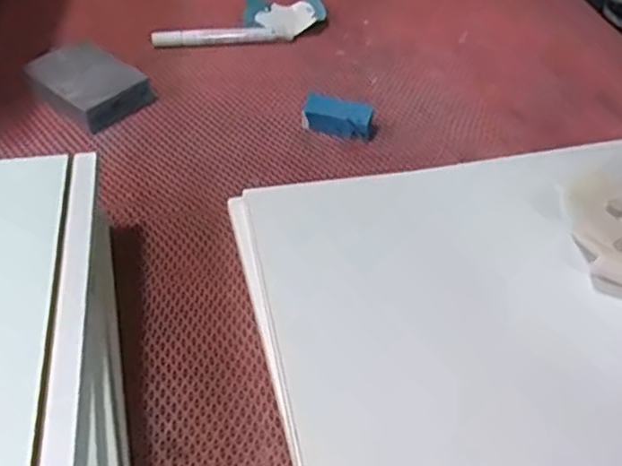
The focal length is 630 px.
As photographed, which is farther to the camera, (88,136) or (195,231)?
(88,136)

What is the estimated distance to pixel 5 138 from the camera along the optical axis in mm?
538

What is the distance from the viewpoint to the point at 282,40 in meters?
0.66

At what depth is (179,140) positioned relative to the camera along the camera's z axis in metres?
0.56

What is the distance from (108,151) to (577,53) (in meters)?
0.48

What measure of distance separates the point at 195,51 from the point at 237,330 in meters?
0.33

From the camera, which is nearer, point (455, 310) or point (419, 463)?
point (419, 463)

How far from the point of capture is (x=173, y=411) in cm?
38.0

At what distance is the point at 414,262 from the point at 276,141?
0.630 feet

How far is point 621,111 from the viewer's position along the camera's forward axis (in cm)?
59.2

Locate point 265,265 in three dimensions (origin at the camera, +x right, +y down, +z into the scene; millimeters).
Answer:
(-31, 22, 432)

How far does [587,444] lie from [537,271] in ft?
0.37

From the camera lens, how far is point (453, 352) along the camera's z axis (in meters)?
0.41

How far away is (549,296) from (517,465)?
0.361ft

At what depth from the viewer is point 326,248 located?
442 mm

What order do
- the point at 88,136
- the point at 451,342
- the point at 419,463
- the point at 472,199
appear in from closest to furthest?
the point at 419,463
the point at 451,342
the point at 472,199
the point at 88,136

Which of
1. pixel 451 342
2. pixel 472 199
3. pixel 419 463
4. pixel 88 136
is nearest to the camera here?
pixel 419 463

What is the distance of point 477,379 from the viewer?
398mm

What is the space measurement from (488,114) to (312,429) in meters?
0.36

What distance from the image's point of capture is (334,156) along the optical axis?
1.800ft

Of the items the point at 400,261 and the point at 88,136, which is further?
the point at 88,136

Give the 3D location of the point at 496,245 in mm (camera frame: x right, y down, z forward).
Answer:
(129, 8, 439)

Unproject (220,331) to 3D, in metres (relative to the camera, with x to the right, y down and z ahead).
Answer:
(-0.061, 0.066, 0.424)
